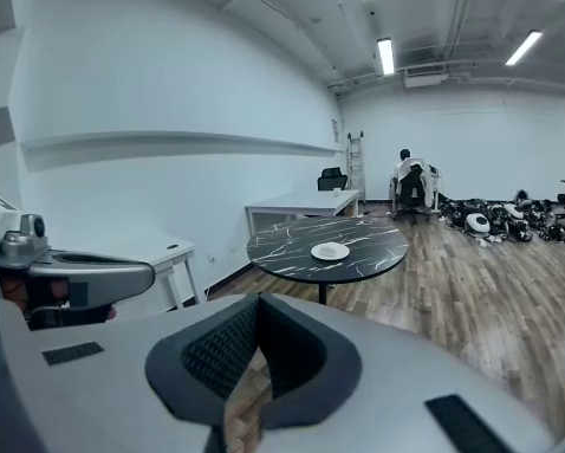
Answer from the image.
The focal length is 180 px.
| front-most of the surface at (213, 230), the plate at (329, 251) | the plate at (329, 251) |
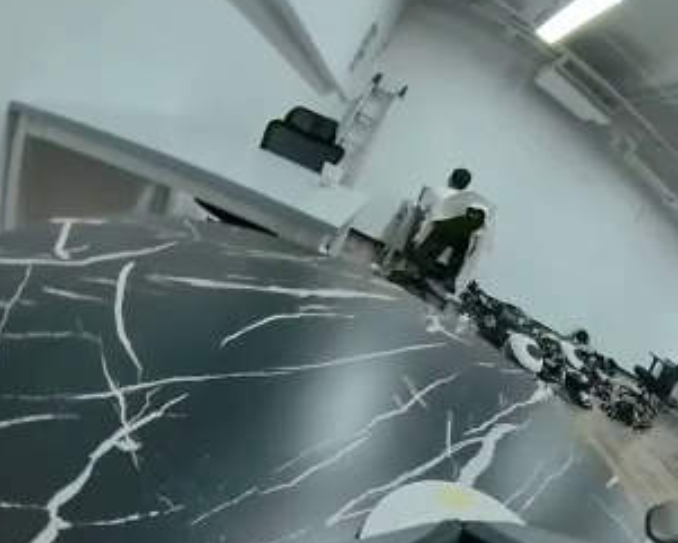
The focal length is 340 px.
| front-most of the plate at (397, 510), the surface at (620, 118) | the plate at (397, 510) |
